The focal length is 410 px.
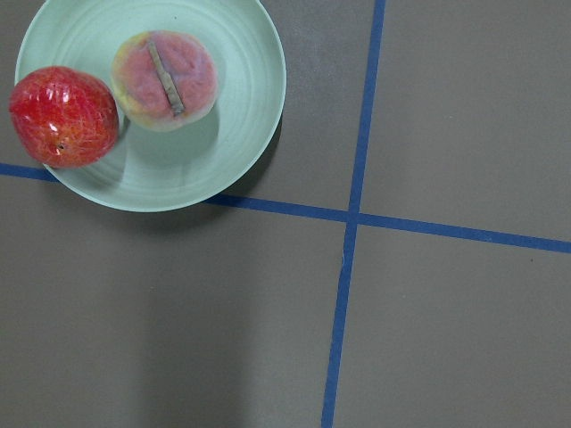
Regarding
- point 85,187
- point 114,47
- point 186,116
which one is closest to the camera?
point 186,116

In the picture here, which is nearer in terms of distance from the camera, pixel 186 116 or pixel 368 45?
pixel 186 116

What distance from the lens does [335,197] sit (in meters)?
0.373

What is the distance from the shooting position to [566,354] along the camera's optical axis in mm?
368

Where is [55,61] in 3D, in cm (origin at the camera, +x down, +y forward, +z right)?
(-13.2, 35.7, -20.0)

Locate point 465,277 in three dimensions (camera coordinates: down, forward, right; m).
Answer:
(0.059, 0.371, 0.162)

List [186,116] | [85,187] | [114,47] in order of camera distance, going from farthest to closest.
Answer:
[114,47]
[85,187]
[186,116]

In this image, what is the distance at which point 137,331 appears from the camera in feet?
1.180

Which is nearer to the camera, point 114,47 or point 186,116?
point 186,116

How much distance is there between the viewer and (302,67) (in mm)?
382

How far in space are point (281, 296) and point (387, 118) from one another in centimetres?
19.0

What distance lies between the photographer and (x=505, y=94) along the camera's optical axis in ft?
1.264

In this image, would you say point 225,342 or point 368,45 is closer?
point 225,342

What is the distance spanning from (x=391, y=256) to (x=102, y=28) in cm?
33.1

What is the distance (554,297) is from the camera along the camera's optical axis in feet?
1.220

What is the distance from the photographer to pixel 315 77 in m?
0.382

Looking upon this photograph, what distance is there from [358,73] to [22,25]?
1.029 ft

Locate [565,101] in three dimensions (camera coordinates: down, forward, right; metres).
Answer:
(-0.105, 0.387, 0.264)

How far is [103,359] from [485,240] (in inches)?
14.02

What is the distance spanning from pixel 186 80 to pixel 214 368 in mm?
241

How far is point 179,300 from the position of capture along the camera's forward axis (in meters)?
0.363

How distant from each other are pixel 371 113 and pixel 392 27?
8.6 centimetres

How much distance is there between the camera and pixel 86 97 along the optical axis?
306 mm
